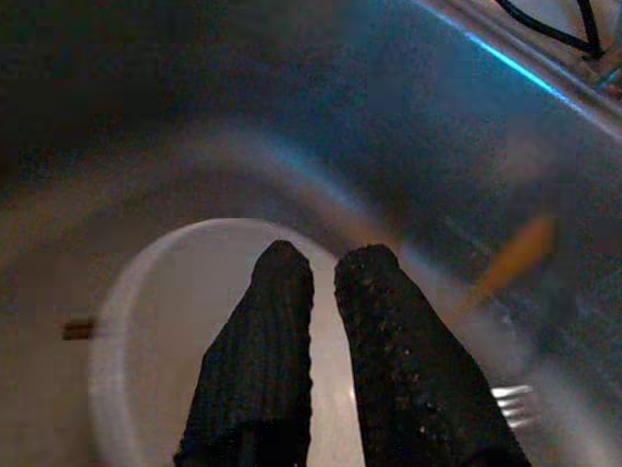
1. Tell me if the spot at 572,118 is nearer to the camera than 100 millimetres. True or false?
false
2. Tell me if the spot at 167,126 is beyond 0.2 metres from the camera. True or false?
true
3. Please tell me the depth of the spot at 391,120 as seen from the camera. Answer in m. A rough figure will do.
0.29 metres
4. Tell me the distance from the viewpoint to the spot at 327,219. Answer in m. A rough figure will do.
0.32 metres
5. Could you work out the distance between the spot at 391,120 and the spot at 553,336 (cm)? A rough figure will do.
18 centimetres
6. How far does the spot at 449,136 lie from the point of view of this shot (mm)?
274 millimetres
